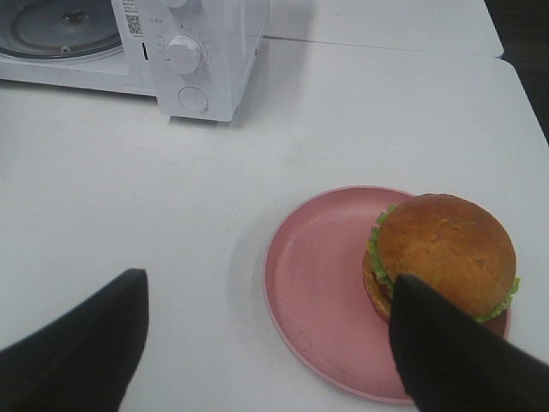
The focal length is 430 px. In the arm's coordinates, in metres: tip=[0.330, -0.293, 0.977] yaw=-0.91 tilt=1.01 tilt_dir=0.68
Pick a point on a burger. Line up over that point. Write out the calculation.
Burger: pixel (446, 258)
Spot straight below the gripper: below the image
Error right in the image ≈ 0.125 m
Error up in the image ≈ 0.100 m
Image right, in the arm's axes = (cos(yaw), sin(yaw)) = (cos(-0.91), sin(-0.91)) = (0.614, -0.790)
Image up, in the arm's axes = (-sin(yaw), cos(yaw)) = (0.790, 0.614)
Move = error right × image right + error up × image up = 0.125 × (0.614, -0.790) + 0.100 × (0.790, 0.614) = (0.156, -0.037) m
Target = tip + move = (0.330, -0.293) + (0.156, -0.037) = (0.486, -0.330) m
Length of the move = √(0.156² + (-0.037)²) = 0.160 m
Lined up before moving (within 0.02 m)? 0.160 ≥ 0.02, so no
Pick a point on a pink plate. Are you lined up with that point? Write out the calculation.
Pink plate: pixel (317, 284)
Spot straight below the gripper: below the image
Error right in the image ≈ 0.040 m
Error up in the image ≈ 0.122 m
Image right, in the arm's axes = (cos(yaw), sin(yaw)) = (cos(-0.91), sin(-0.91)) = (0.614, -0.790)
Image up, in the arm's axes = (-sin(yaw), cos(yaw)) = (0.790, 0.614)
Move = error right × image right + error up × image up = 0.040 × (0.614, -0.790) + 0.122 × (0.790, 0.614) = (0.121, 0.043) m
Target = tip + move = (0.330, -0.293) + (0.121, 0.043) = (0.451, -0.250) m
Length of the move = √(0.121² + 0.043²) = 0.128 m
Lined up (within 0.02 m)? 0.128 ≥ 0.02, so no
